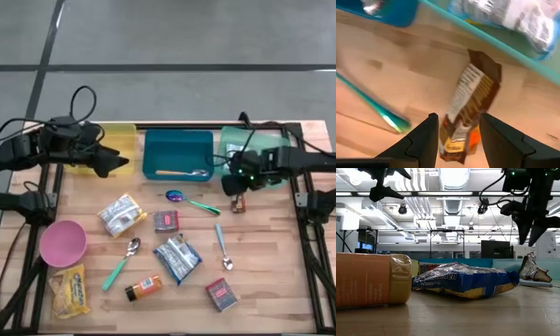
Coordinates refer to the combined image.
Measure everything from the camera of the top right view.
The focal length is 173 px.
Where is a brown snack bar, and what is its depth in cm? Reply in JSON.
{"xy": [468, 113], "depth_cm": 16.1}
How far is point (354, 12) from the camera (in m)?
0.212
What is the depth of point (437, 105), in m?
0.216
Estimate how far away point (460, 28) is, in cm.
19.9
